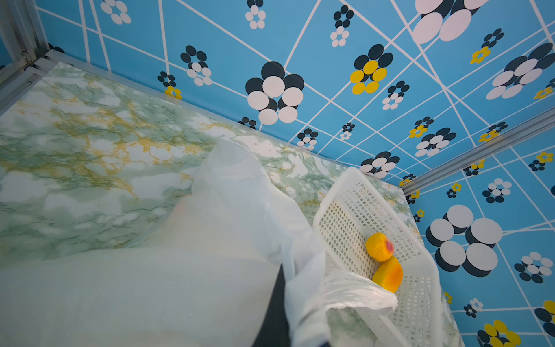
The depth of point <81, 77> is 37.1 centimetres.
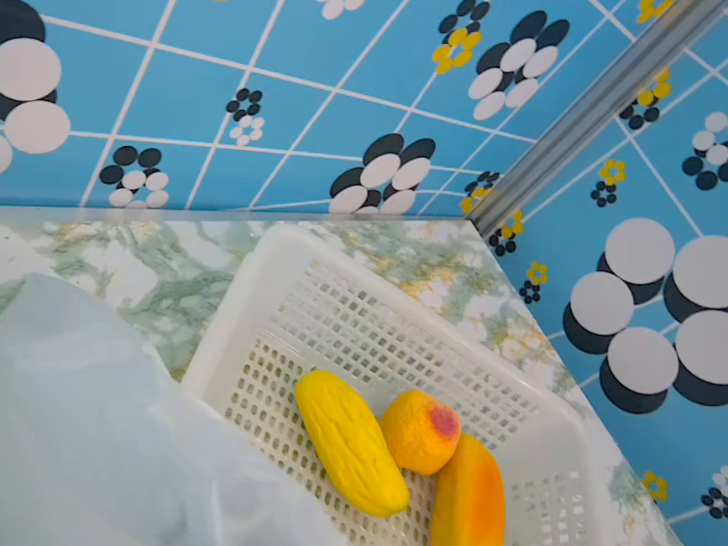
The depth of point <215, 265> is 56.8 centimetres.
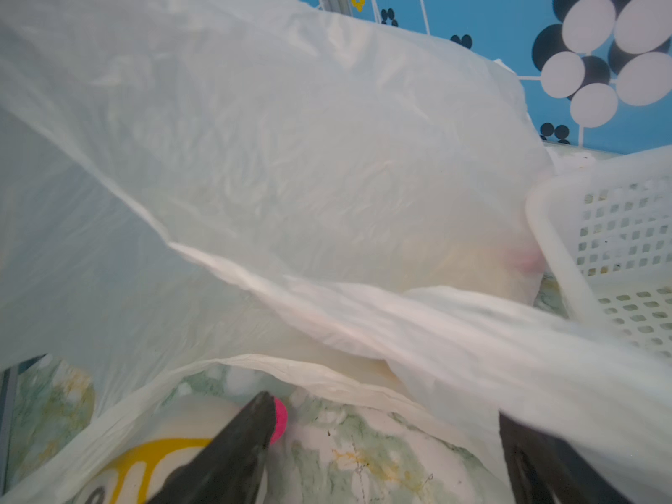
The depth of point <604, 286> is 21.4 centimetres.
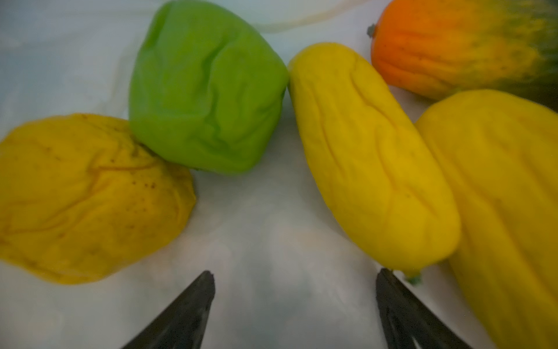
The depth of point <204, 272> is 8.6 centimetres.
